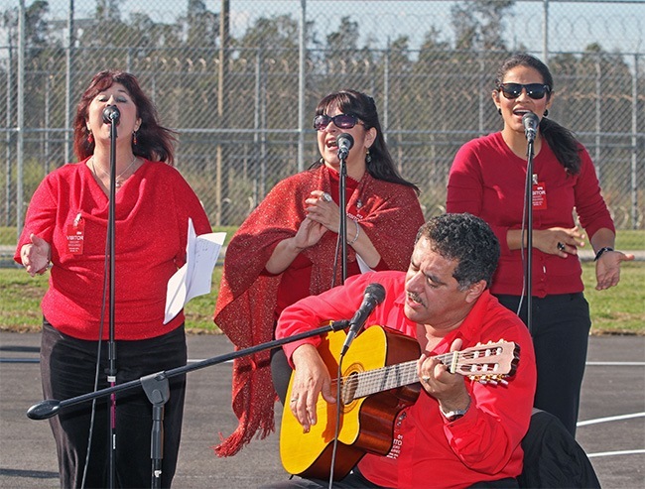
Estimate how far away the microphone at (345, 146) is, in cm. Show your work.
Edge pixels: (345, 133), (345, 160)
True span parallel to the image plane ~ 12.5 cm
Apparent span = 160 - 133 = 27 px
Focal length ~ 1140 px
Depth = focal length * true span / apparent span = 1140 * 12.5 / 27 = 527.8 cm
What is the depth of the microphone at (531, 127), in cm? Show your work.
Edge pixels: (527, 112), (533, 141)
True span parallel to the image plane ~ 13.6 cm
Apparent span = sqrt((533 - 527)**2 + (141 - 112)**2) = 30 px
Depth = focal length * true span / apparent span = 1140 * 13.6 / 30 = 516.8 cm
